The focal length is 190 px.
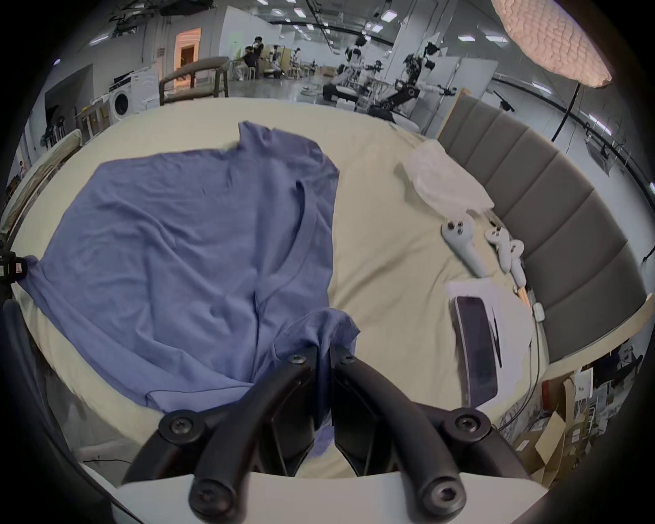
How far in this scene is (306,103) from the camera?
69.5cm

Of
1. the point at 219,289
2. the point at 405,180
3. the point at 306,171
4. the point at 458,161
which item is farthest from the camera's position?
the point at 458,161

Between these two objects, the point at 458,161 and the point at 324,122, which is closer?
the point at 324,122

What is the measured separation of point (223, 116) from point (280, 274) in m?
0.633

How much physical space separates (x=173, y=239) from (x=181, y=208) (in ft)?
0.202

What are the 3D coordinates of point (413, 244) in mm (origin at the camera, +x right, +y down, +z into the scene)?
(139, -29, 294)

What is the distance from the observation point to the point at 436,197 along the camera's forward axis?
356 millimetres

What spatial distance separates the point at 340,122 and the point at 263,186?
523 millimetres

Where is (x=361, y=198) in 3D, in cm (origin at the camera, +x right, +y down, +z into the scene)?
(5.8, -11.2, 32.6)

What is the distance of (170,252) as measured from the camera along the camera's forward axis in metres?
0.179

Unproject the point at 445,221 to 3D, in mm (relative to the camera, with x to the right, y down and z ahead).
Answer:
(248, -87, 357)

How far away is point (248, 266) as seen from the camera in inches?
7.89

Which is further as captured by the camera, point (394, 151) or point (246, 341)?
point (394, 151)

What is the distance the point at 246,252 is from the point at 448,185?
431 mm

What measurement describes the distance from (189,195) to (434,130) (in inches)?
135.44

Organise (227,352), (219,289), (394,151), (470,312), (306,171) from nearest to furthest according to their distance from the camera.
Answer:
(227,352), (219,289), (470,312), (306,171), (394,151)

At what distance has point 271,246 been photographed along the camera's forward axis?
0.715ft

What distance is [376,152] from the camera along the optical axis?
47.5 centimetres

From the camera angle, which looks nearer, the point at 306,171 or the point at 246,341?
the point at 246,341

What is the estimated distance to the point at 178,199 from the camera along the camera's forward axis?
0.230 metres

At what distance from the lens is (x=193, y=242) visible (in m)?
0.199

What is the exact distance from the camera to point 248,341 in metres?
0.152

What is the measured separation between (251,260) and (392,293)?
172mm
